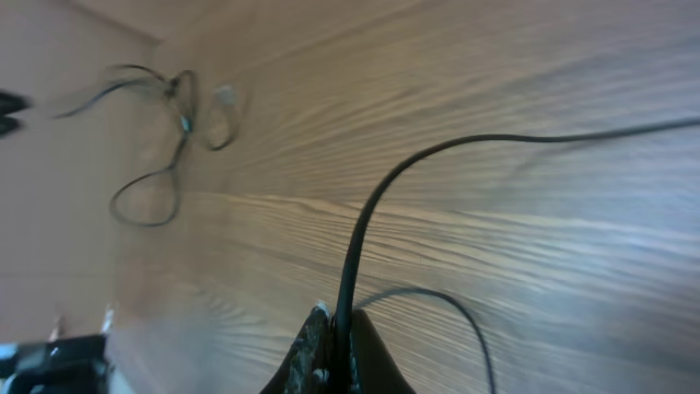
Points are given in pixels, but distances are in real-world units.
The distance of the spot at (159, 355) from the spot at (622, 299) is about 29.0 inches.
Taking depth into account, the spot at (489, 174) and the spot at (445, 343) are 5.8 inches apart.
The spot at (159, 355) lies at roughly 26.4 inches from the camera.
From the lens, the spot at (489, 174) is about 11.6 inches away.
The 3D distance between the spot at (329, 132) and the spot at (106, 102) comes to 30.2 inches.
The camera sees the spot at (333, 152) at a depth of 16.7 inches.
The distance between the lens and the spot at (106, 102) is 35.2 inches.
